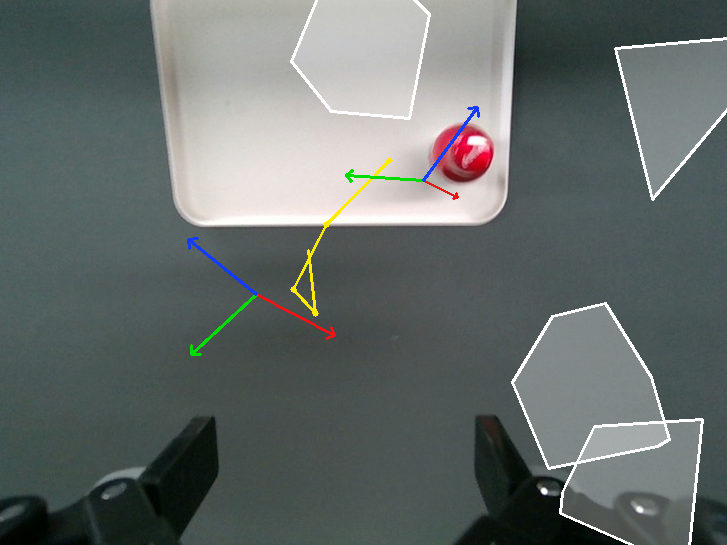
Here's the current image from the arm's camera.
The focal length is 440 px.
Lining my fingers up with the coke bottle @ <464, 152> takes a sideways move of 3.0 inches to the right.
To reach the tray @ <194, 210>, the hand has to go left.
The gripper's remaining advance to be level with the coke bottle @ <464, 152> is 6.8 inches.
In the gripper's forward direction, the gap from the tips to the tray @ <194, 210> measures 14.7 inches.
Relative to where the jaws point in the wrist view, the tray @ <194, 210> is 3.1 inches up.
